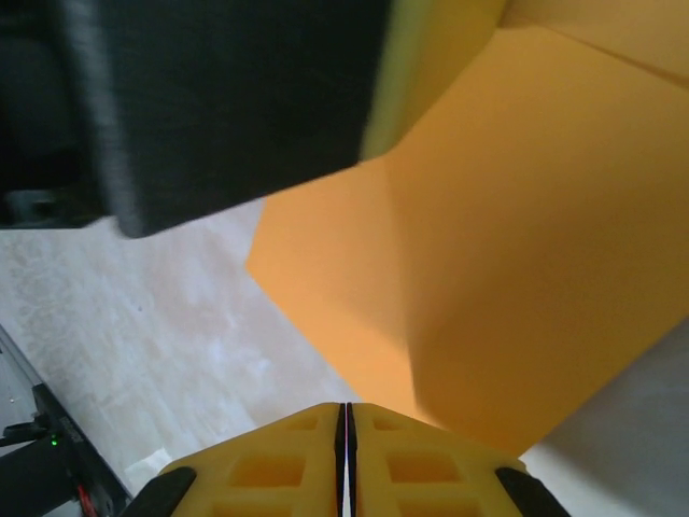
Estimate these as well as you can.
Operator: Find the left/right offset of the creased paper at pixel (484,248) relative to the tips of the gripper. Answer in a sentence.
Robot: Compared with the fingertips, the creased paper at pixel (484,248) sits off to the side by 2.9 centimetres right.
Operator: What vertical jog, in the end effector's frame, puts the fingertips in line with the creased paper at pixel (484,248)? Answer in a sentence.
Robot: In the gripper's frame, the creased paper at pixel (484,248) sits relative to its pointing line, up or down, at 3.6 centimetres up.
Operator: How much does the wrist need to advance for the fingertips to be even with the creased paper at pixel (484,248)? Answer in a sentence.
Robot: For the fingertips to be even with the creased paper at pixel (484,248), the arm must advance 1.3 centimetres.
